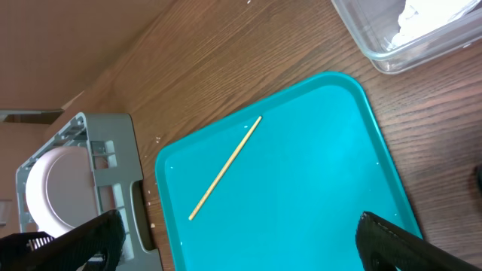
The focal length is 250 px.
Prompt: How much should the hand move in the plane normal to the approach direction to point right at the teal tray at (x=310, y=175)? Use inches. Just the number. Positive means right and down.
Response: (3.9, 4.8)

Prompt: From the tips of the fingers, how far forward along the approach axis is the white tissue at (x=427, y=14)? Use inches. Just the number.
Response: 7.9

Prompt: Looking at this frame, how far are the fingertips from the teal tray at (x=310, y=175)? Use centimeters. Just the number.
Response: 26.5

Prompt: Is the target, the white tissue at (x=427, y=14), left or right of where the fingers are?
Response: right

